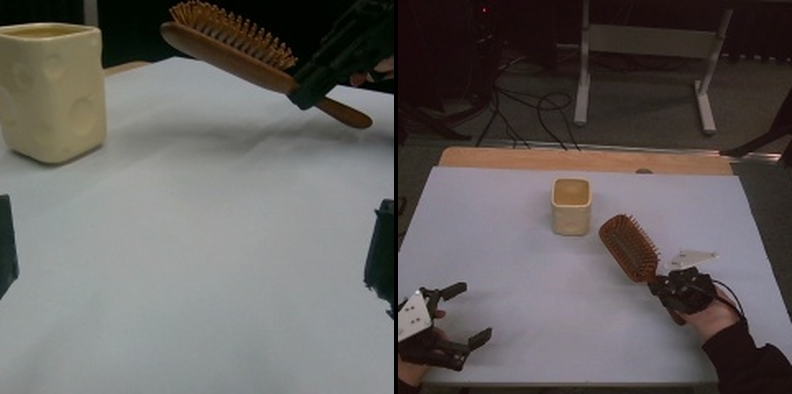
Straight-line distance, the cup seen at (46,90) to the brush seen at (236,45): 0.182 m.
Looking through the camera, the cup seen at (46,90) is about 0.275 m away.
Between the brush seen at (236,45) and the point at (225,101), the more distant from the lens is the point at (225,101).
